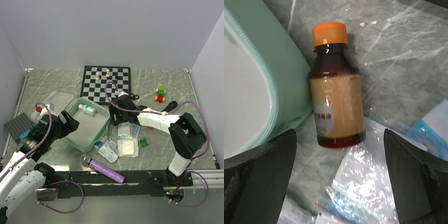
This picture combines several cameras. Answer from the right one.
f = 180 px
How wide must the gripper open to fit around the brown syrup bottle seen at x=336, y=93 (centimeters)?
Maybe 4.2 centimeters.
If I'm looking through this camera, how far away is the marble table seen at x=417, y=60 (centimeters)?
Roughly 16.5 centimeters.
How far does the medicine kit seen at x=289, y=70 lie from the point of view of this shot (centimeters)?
Roughly 13.1 centimeters from the viewpoint.
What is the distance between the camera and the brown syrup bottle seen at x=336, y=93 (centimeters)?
It's roughly 14.2 centimeters from the lens.
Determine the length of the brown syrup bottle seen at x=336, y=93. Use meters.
0.099 meters, roughly.
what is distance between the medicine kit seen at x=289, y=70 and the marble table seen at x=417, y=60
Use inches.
Close to 4.4 inches.
